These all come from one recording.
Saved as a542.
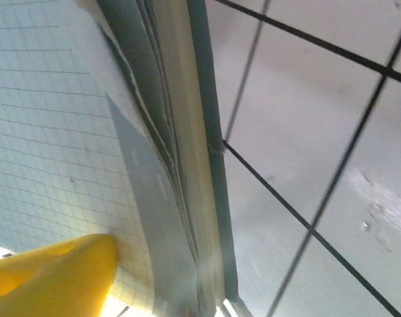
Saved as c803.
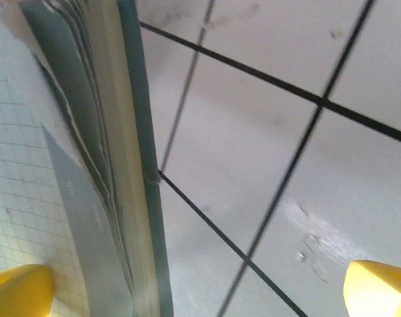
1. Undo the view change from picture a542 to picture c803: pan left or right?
Left.
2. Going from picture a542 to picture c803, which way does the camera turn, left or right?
Right.
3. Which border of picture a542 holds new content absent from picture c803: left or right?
Left.
